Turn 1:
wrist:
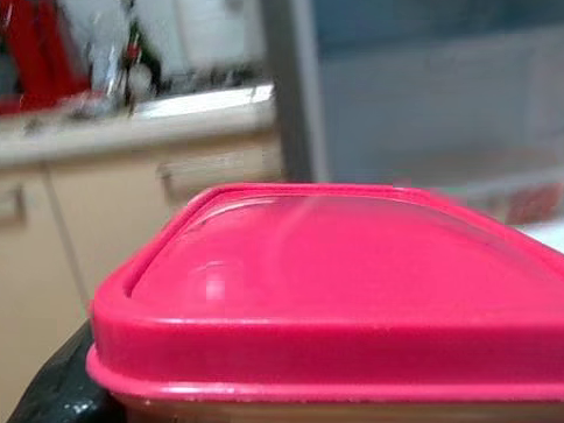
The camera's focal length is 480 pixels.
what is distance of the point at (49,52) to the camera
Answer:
103.7 cm
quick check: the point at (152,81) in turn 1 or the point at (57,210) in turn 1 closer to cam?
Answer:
the point at (57,210) in turn 1
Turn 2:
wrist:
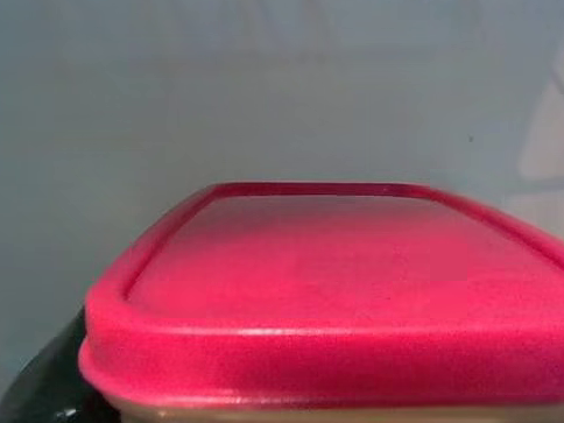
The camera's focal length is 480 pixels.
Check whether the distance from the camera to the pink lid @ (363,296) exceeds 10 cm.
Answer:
no
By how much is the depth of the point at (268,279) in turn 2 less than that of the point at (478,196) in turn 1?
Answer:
39.8 cm
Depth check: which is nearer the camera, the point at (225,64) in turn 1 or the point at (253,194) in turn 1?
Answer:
the point at (253,194) in turn 1
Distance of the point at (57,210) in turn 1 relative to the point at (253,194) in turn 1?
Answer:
80.8 cm
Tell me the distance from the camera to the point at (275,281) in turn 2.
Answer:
6.1 cm
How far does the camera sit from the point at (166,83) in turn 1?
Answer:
104.0 cm
